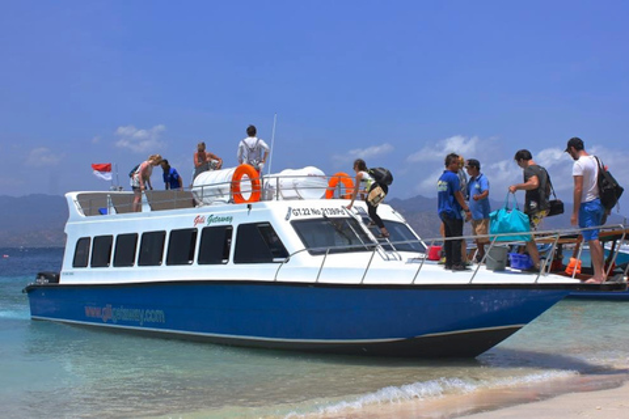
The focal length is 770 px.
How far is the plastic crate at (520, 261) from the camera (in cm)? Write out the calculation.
Edges: (509, 262), (531, 262)
True size ≈ 27.2 cm
Size in pixels = 531 − 509 = 22 px
Depth = focal length × true size / size in pixels = 770 × 27.2 / 22 = 952.0 cm
